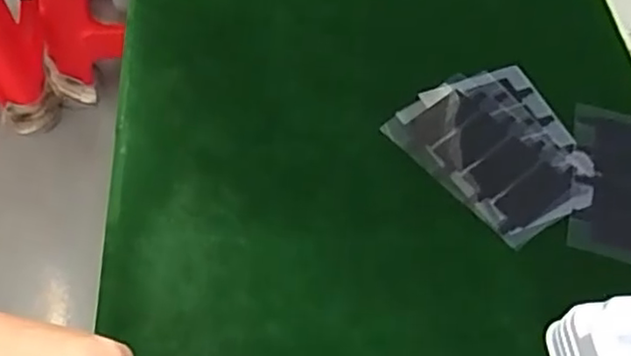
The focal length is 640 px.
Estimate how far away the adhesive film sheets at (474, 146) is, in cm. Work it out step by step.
Endpoints: (437, 85), (547, 227)
True span ≈ 9.4 cm
Span in pixels = sqrt((547 - 437)^2 + (227 - 85)^2) = 180 px
Distance = focal length * true span / span in pixels = 640 * 9.4 / 180 = 33.4 cm
